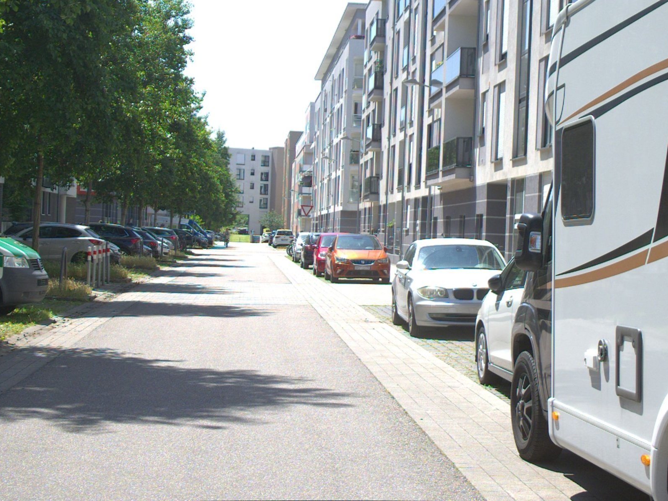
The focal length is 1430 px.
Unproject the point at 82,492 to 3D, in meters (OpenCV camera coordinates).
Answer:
(-1.43, 1.37, 8.10)

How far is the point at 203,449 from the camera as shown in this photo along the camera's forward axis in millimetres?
9779

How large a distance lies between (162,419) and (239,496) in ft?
10.5

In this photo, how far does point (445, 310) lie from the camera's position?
66.4 ft

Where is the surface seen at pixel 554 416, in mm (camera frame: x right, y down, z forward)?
(1415, 1055, 9210)

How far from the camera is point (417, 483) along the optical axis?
341 inches

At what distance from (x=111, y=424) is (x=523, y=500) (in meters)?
3.90

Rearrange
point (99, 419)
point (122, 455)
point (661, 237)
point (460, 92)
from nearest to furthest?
point (661, 237) → point (122, 455) → point (99, 419) → point (460, 92)

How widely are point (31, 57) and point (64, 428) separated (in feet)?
62.6

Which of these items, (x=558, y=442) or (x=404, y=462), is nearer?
(x=558, y=442)

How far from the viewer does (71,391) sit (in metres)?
13.1

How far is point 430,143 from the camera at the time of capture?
61.3 metres

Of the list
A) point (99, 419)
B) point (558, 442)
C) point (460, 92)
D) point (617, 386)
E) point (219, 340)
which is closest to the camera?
point (617, 386)

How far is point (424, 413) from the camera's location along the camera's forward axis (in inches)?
470

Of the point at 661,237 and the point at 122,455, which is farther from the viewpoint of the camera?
the point at 122,455

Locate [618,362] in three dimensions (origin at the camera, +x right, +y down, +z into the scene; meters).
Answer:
(1.38, 0.54, 6.98)

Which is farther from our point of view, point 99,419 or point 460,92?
point 460,92

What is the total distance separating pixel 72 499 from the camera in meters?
7.86

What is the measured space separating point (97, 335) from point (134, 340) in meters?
0.88

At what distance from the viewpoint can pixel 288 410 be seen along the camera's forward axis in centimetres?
1198

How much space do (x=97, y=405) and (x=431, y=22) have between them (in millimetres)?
51461

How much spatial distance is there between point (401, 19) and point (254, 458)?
68257mm

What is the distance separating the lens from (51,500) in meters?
7.88
